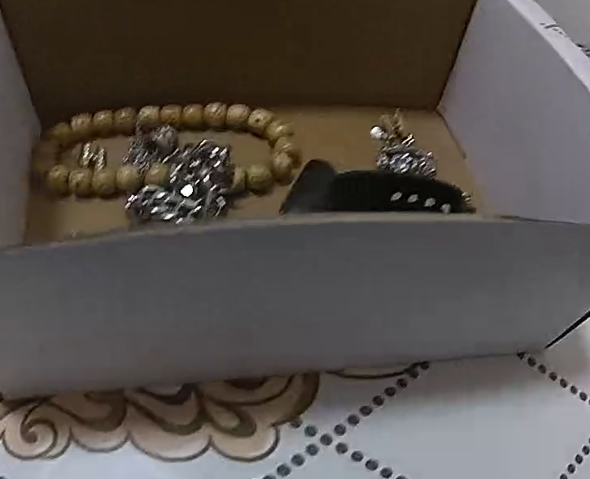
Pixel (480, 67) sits 17.7 centimeters from the camera.
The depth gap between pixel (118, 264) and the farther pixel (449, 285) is 2.5 centimeters.
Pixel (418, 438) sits 12.8 centimeters from the camera.
